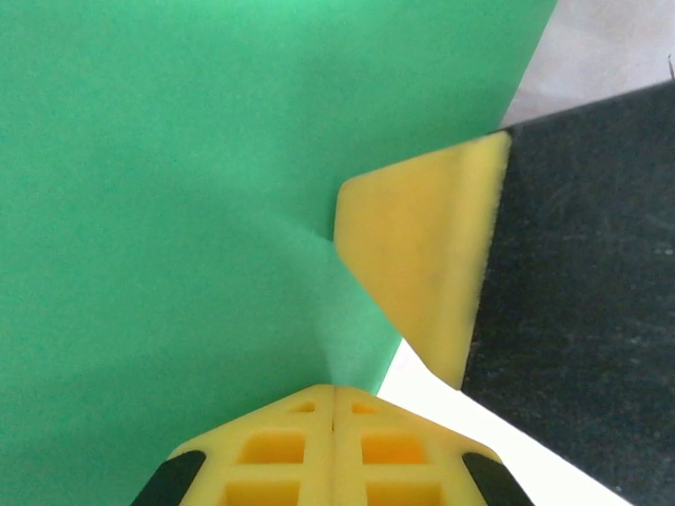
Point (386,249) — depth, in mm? roughly 66 mm
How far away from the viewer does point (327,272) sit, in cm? roughly 8.9 cm
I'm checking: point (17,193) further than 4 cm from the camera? yep
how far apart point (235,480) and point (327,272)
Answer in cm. roughly 4.4 cm
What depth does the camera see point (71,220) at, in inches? roughly 2.6 in
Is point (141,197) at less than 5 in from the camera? yep
